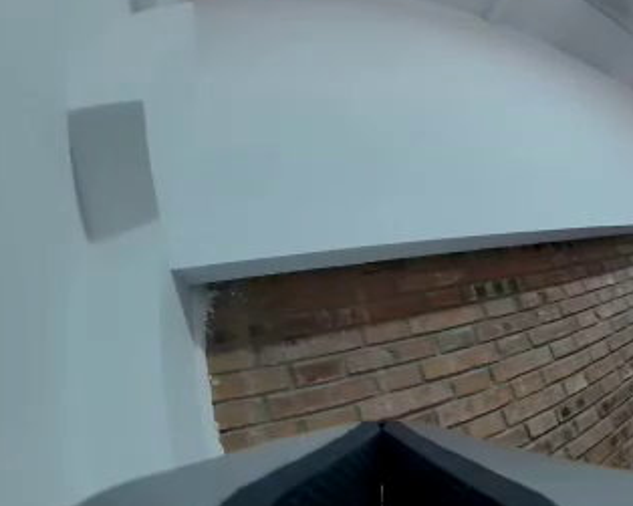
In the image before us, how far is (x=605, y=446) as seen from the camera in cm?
55.9

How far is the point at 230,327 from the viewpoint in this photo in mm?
695

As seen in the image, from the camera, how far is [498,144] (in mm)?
897

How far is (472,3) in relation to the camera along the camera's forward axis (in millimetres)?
1583

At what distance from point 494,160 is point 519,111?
1.477ft

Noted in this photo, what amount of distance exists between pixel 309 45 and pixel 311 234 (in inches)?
33.31

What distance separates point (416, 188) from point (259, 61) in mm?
690

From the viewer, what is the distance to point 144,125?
19.75 inches

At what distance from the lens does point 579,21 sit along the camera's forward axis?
1571mm

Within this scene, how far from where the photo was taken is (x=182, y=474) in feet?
0.233

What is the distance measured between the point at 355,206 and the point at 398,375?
0.413m

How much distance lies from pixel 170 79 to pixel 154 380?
611 millimetres

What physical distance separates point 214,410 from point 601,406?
1.118 meters

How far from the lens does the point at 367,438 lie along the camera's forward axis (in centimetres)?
8.8

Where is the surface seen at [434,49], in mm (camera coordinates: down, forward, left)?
(-955, 1199, -501)

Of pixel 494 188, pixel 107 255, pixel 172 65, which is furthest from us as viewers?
pixel 494 188

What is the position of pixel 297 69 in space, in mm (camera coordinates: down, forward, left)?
(-606, 948, 80)

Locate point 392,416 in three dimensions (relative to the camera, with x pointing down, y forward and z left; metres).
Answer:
(0.373, 0.617, -0.162)

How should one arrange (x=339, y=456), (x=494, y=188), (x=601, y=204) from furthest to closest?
(x=601, y=204)
(x=494, y=188)
(x=339, y=456)

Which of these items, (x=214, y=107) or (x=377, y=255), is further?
(x=214, y=107)

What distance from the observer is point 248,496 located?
6.1 cm

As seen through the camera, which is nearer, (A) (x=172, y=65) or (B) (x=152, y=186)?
(B) (x=152, y=186)

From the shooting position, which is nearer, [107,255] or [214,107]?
[107,255]
